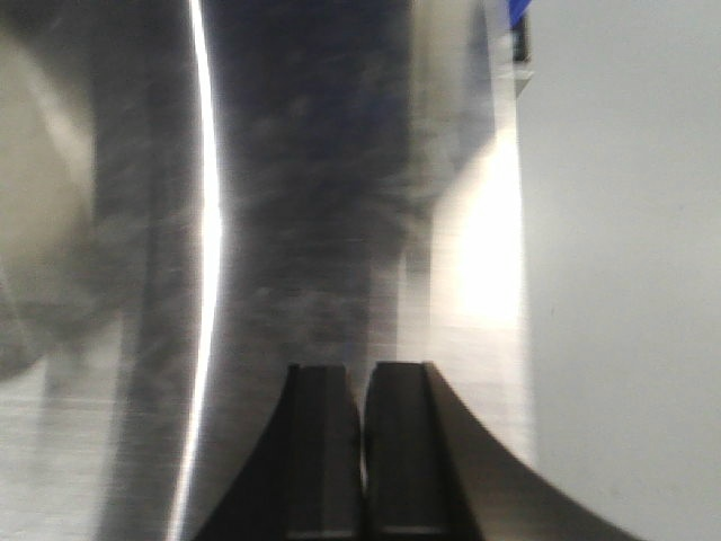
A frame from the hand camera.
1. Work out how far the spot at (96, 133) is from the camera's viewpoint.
24.7 centimeters.
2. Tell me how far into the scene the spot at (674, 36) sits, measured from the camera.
118.1 centimeters, roughly.
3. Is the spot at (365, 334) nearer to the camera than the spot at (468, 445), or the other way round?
the spot at (468, 445)
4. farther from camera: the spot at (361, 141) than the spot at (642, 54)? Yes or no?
No.
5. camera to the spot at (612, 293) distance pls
Approximately 105.3 centimeters.
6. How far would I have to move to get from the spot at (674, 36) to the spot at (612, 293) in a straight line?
Approximately 57.8 centimeters.
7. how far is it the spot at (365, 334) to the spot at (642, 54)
My estimate is 118.4 centimeters.
